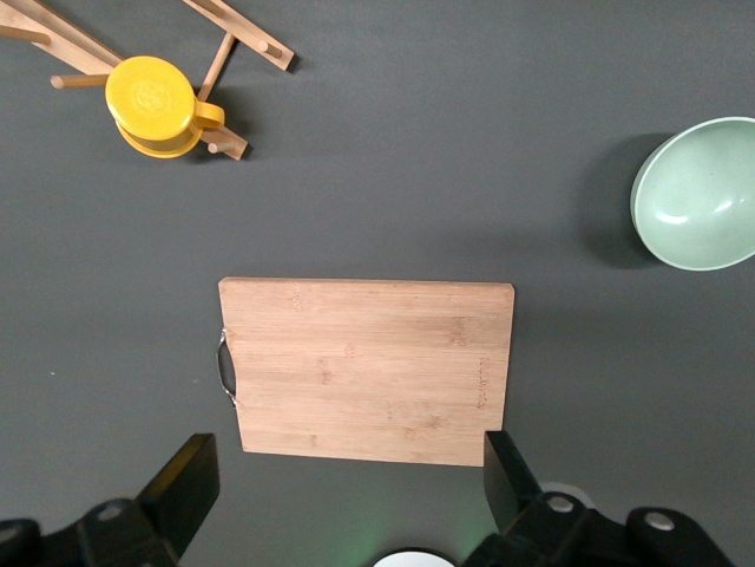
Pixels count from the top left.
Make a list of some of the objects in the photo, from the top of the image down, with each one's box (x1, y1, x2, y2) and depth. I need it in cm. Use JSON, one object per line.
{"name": "wooden mug rack", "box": [0, 0, 295, 159], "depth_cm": 39.3}
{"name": "yellow mug", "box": [105, 56, 224, 158], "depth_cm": 36.9}
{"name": "light green bowl", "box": [631, 117, 755, 271], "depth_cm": 44.1}
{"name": "wooden cutting board", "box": [219, 278, 514, 465], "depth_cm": 53.6}

